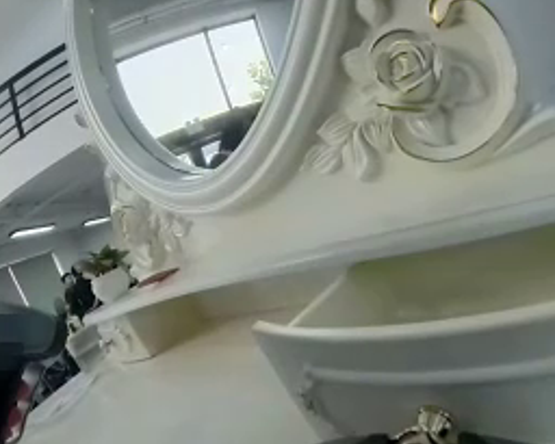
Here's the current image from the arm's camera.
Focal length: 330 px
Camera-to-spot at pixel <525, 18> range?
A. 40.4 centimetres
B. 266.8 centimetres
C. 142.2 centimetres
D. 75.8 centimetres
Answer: A.
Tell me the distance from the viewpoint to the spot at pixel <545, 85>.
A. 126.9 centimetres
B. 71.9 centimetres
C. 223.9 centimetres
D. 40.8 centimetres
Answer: D.
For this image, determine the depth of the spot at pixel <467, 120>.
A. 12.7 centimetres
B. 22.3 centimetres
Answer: B.
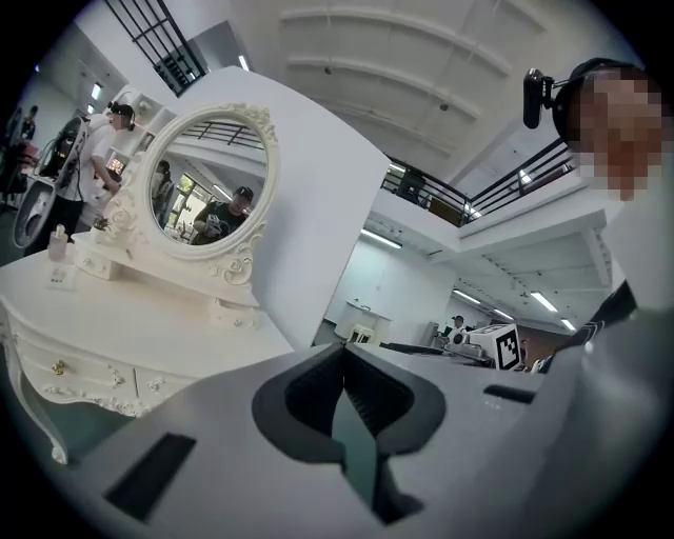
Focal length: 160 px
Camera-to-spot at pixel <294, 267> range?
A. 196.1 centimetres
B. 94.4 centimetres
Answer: B.
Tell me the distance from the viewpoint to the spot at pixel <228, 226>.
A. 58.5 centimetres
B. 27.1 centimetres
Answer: A.
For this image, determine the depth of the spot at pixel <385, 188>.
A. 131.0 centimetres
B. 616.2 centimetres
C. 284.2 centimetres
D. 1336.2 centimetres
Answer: C.
